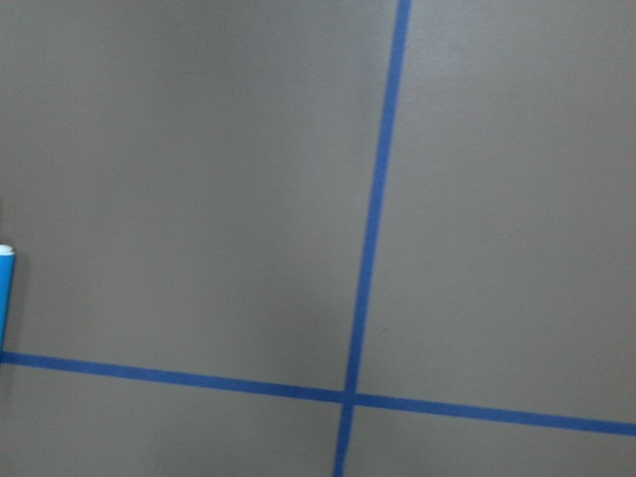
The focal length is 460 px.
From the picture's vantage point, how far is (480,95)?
1.140 feet

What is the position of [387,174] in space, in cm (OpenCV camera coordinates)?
(5.3, -4.8, 35.3)

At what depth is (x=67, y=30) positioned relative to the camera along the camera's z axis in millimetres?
354

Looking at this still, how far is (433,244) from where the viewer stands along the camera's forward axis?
355 mm

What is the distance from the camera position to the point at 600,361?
357 mm

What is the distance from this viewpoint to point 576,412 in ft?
1.180

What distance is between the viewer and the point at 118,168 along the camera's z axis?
1.179ft

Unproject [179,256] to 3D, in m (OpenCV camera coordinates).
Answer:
(-0.110, 0.016, 0.362)

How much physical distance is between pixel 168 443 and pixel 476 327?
10.40 inches

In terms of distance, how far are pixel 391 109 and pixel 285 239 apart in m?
0.129

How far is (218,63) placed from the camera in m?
0.352

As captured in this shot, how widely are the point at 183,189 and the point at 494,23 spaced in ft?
0.881

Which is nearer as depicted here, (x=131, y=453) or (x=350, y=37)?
(x=350, y=37)

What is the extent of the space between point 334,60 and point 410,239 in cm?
14.9

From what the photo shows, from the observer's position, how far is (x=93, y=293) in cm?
36.6

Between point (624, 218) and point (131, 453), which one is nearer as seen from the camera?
point (624, 218)

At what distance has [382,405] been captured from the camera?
0.364 meters

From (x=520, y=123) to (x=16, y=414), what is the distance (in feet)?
1.524

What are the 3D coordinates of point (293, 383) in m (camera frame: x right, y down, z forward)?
(-0.020, 0.116, 0.365)

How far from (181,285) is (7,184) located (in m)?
0.160
